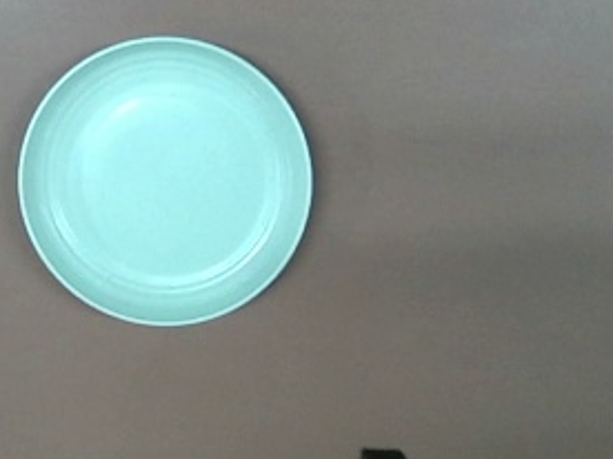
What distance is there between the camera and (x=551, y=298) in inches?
25.51

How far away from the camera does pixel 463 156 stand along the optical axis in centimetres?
62.0

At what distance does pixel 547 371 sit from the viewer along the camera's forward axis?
659 millimetres

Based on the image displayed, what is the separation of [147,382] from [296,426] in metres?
0.113

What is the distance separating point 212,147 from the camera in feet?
1.944

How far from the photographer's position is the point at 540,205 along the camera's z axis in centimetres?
63.4

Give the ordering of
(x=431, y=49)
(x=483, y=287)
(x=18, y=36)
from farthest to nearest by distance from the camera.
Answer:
1. (x=483, y=287)
2. (x=431, y=49)
3. (x=18, y=36)

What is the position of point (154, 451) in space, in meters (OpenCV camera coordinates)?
(-0.113, 0.164, 0.637)

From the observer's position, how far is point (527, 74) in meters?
0.613

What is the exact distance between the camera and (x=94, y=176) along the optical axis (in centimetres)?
58.7

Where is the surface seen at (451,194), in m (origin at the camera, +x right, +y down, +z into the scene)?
(0.099, -0.025, 0.624)

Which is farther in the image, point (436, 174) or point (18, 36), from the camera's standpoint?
point (436, 174)

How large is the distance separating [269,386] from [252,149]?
0.573 feet

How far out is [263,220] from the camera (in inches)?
23.73

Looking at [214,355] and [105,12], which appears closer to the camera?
[105,12]

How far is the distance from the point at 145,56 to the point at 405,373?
29.3cm

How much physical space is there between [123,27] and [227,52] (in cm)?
7.4

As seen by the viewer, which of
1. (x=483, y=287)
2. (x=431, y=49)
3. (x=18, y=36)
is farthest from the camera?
(x=483, y=287)

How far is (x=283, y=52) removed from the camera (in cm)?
59.0

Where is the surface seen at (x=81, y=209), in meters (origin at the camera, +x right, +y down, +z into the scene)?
(-0.158, -0.014, 0.589)

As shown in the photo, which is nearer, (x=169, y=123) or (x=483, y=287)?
(x=169, y=123)

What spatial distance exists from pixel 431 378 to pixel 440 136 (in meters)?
0.175

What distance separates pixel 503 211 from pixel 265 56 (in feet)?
0.651
